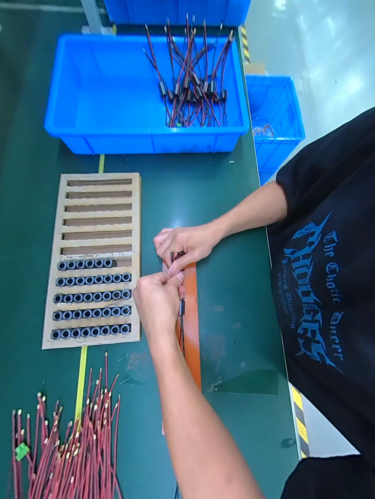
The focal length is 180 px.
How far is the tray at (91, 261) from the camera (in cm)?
37.9
